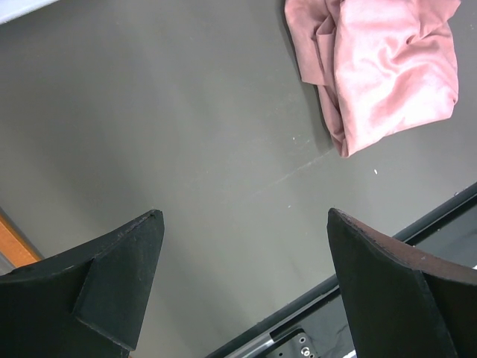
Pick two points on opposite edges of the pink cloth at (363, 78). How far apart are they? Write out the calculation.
Physical span ≈ 19.8 cm
Edges: (302, 78), (457, 78)
Span in pixels = 457 − 302 = 155 px
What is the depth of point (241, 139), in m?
0.363
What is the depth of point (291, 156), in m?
0.387
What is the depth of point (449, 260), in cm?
50.9
